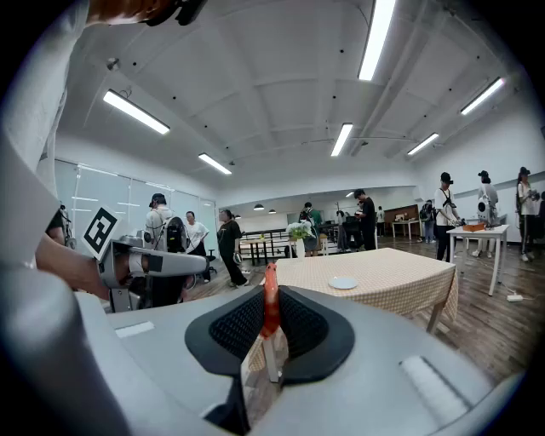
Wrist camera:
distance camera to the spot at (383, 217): 499 cm
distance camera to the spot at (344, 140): 230 cm
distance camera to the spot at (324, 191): 412 cm
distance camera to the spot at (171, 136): 240 cm
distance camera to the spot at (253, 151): 397 cm
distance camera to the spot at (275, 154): 425 cm
